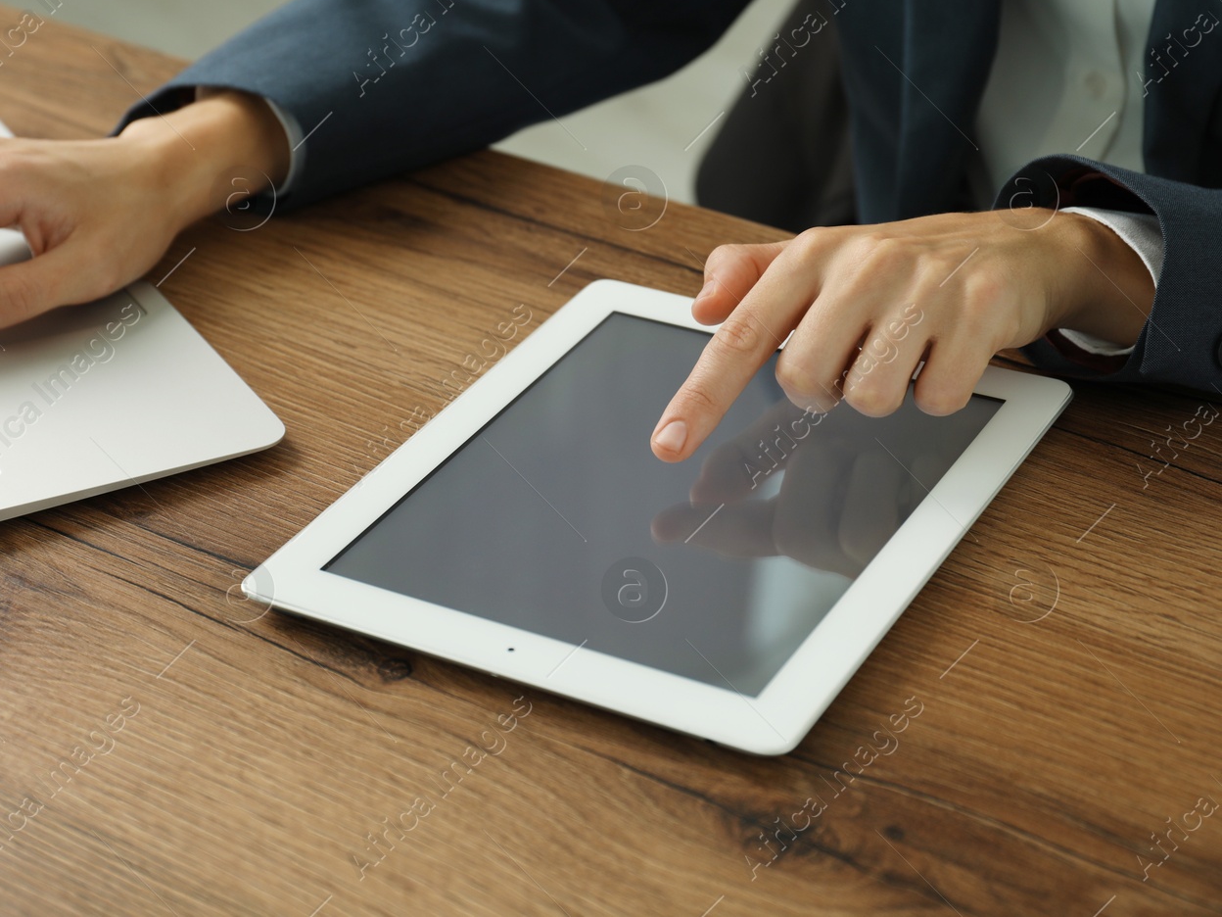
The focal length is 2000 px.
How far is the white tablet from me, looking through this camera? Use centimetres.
63.1 cm

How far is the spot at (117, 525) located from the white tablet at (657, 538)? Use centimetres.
17.7 cm

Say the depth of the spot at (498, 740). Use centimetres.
58.5 cm

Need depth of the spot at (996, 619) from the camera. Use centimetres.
61.9 cm

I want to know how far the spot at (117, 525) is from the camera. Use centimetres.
65.9 cm

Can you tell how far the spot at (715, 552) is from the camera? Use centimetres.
62.4 cm

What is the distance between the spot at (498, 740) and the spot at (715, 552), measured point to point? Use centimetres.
9.4 cm

